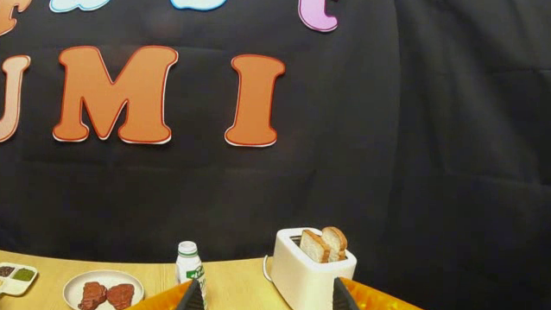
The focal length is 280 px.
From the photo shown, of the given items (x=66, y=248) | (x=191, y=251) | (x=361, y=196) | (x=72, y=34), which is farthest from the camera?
(x=361, y=196)

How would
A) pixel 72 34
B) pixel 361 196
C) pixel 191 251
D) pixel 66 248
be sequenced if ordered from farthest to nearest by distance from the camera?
1. pixel 361 196
2. pixel 66 248
3. pixel 72 34
4. pixel 191 251

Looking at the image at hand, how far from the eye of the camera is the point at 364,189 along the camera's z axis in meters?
0.978

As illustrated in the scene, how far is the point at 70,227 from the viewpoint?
0.671 meters

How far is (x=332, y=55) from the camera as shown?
88.0 centimetres

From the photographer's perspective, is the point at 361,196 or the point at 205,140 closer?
the point at 205,140

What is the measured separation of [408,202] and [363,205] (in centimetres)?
17.8

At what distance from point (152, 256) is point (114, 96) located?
0.575m

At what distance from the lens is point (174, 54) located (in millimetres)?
707

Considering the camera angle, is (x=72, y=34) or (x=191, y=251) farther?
(x=72, y=34)

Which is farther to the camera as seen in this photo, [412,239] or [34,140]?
[412,239]

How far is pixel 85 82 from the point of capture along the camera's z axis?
24.76 inches

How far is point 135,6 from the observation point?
639 mm

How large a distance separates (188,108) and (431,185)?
0.809 metres

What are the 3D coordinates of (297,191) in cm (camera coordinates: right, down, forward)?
(7.4, 13.7, 91.2)

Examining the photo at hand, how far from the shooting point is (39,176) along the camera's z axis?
61.7cm

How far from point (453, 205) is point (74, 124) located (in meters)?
1.167

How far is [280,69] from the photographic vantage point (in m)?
0.826

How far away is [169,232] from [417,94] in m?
0.994

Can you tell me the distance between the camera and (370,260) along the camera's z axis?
3.394ft

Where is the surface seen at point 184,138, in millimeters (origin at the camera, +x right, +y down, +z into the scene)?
(-261, -54, 762)

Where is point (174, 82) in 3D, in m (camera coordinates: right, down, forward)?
(-0.287, -0.236, 0.724)

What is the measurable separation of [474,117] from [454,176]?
0.218 metres
